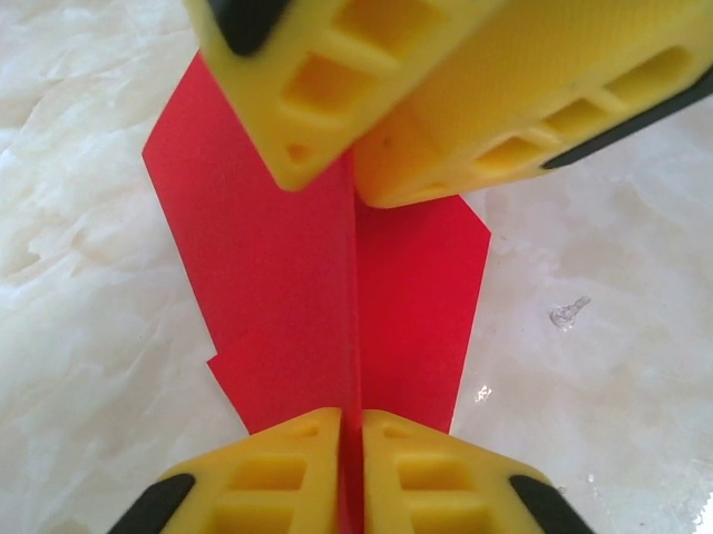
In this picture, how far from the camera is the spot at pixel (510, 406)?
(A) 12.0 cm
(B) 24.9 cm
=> A
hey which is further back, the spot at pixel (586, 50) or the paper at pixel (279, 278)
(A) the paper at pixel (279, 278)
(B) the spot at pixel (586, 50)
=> A
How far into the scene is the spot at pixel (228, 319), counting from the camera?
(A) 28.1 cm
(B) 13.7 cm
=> B
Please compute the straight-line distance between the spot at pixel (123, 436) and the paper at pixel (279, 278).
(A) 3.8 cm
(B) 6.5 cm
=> B
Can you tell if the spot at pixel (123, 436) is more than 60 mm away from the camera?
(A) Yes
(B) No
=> A
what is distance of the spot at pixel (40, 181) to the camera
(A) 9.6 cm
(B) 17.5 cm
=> B
